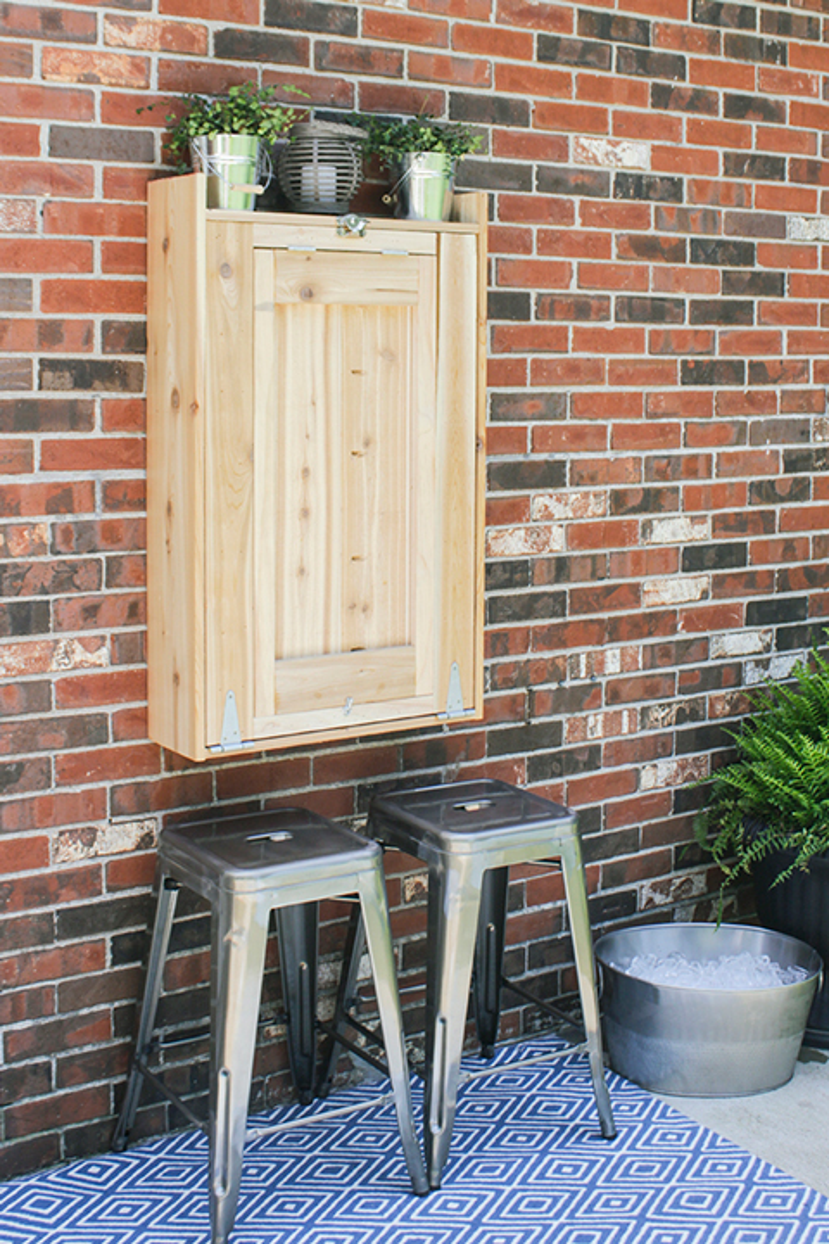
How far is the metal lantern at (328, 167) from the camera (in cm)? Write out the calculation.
Edge pixels: (322, 120), (322, 213)
Physical span ≈ 18.5 cm
Span in pixels = 213 − 120 = 93 px
Focal length ≈ 1420 px
Distance from the camera = focal length × physical span / span in pixels = 1420 × 18.5 / 93 = 282.5 cm
